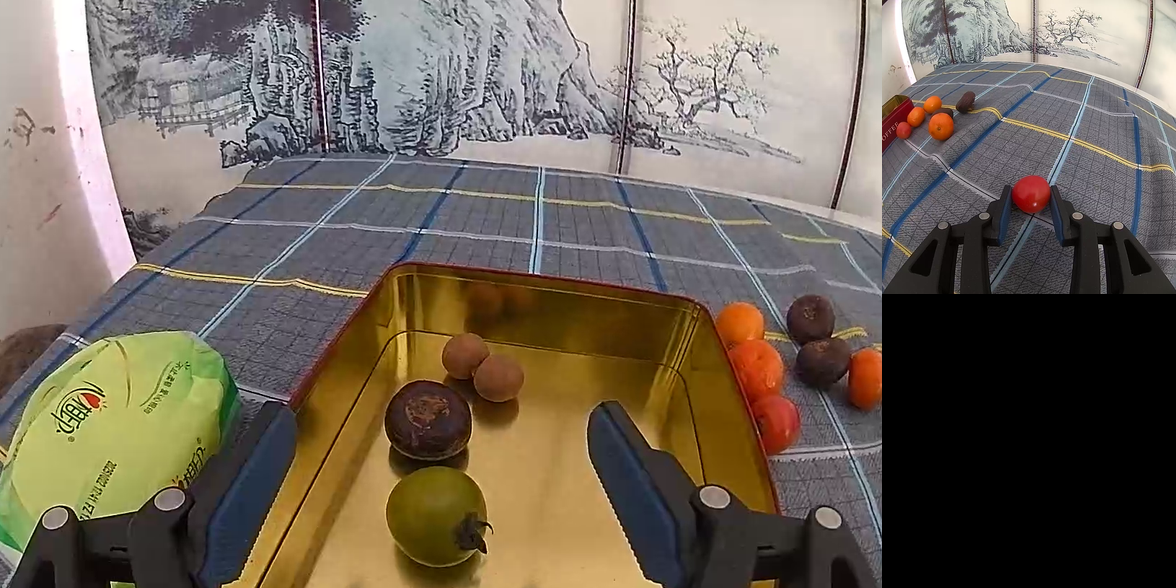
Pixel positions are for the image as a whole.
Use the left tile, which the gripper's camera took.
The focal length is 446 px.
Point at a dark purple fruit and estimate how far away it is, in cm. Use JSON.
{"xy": [428, 419], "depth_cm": 18.2}
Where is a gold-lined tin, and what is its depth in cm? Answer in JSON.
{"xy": [591, 297], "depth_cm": 22.6}
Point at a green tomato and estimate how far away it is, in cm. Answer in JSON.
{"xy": [437, 514], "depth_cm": 13.2}
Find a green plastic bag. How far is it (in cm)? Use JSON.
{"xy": [114, 433], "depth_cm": 12.1}
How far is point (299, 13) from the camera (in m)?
0.56
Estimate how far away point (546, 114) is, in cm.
64.9
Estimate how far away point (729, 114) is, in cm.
59.6
